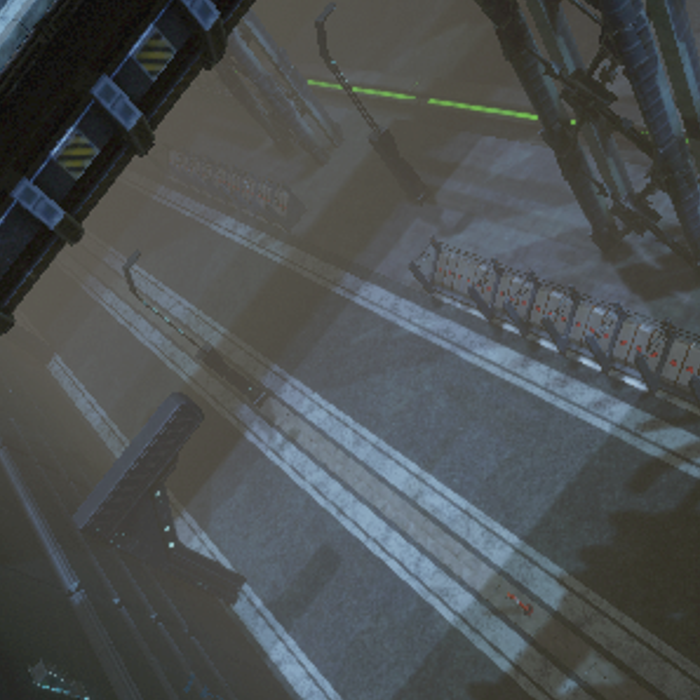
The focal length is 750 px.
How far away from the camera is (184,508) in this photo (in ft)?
71.1

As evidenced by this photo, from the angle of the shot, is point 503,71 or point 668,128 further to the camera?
point 503,71

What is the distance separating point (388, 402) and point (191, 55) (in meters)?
11.4

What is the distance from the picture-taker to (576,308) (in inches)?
662

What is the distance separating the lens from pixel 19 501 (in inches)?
604

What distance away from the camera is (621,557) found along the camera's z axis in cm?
1365

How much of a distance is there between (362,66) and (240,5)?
24308mm

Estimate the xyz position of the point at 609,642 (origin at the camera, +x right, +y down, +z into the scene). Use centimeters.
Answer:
(467, 527, 1283)

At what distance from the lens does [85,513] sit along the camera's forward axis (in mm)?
15492

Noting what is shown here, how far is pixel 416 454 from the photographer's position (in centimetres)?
1788

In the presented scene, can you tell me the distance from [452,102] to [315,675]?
1926 cm

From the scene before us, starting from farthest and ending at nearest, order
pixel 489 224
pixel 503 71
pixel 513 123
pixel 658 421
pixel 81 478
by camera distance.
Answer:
pixel 503 71
pixel 513 123
pixel 489 224
pixel 81 478
pixel 658 421

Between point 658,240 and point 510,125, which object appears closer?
point 658,240

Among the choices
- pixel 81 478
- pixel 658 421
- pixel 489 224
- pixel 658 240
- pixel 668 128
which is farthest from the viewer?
pixel 489 224

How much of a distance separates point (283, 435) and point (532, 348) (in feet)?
24.0

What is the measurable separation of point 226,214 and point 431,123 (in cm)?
836

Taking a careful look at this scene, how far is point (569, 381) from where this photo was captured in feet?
54.7

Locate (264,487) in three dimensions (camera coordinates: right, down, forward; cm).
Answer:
(-236, 385, 2025)

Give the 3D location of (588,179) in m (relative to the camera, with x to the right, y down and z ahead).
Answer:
(4.99, -3.38, 16.88)

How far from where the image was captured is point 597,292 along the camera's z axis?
58.0 ft

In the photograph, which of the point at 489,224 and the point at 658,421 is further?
the point at 489,224

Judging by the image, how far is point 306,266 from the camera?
2501 cm

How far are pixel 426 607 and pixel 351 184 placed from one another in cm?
1529
